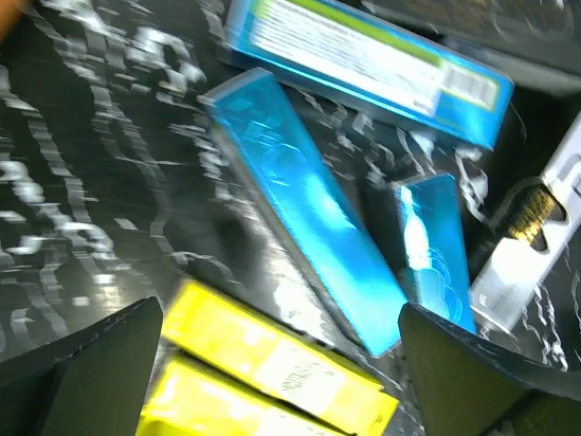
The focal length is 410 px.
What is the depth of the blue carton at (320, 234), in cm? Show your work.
Actual size ~ 19.0 cm
Edge pixels: (229, 82), (389, 347)
Apparent size = sqrt((389 - 229)**2 + (347 - 82)**2) = 310 px
Depth = focal length * actual size / apparent size = 410 * 19.0 / 310 = 25.1 cm
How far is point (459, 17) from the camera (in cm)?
25.2
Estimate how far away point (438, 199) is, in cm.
26.6
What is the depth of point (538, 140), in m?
0.32
